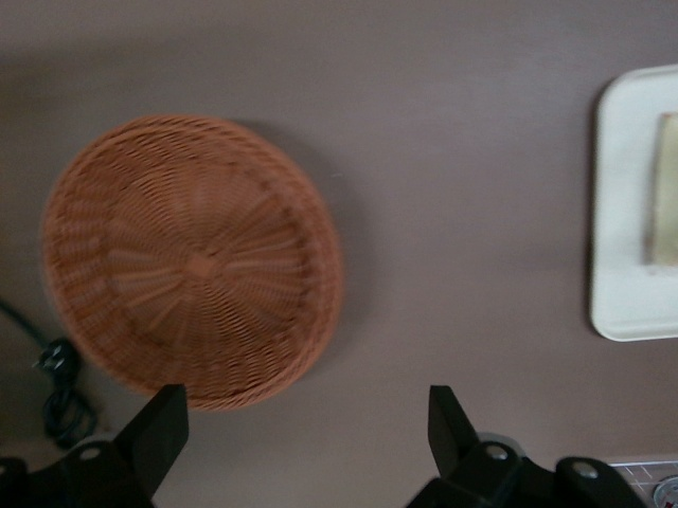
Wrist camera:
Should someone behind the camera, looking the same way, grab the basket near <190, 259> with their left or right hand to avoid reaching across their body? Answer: left
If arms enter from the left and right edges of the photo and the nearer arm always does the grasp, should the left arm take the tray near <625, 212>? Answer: no
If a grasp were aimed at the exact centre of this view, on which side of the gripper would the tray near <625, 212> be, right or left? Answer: right
